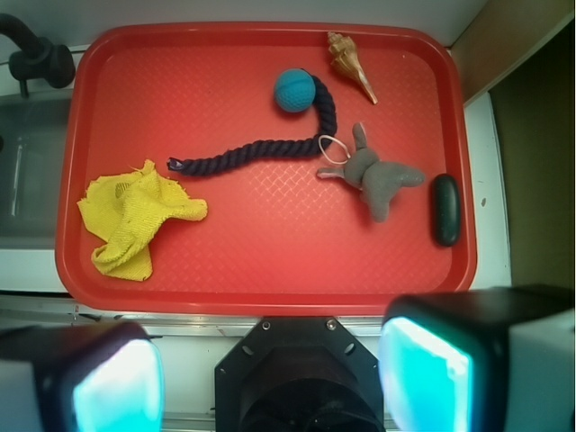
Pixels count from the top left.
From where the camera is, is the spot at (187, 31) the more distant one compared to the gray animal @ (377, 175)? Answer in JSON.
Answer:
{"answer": true}
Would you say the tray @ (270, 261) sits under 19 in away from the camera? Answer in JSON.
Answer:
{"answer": true}
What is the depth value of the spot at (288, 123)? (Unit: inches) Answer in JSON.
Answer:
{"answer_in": 12.2}
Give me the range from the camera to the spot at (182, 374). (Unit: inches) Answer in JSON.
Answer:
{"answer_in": 11.2}
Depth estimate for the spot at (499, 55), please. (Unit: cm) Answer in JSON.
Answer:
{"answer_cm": 25.5}
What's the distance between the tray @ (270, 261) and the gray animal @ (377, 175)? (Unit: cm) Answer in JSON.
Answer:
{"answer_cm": 12.8}
